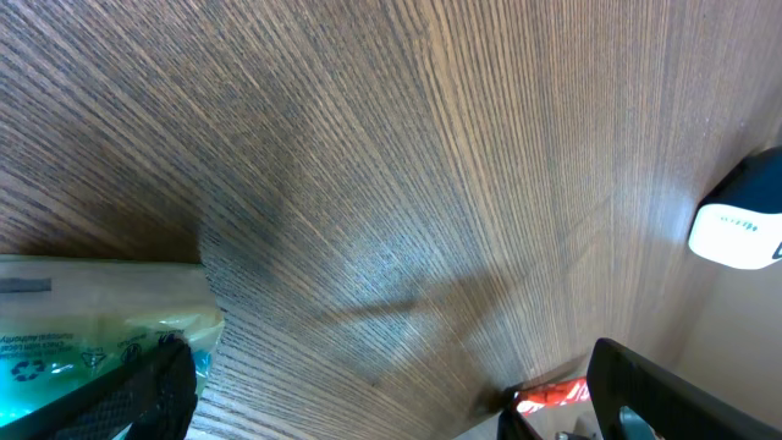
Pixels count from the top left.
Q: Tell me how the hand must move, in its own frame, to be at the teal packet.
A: 60 mm left, 21 mm up and 8 mm back.
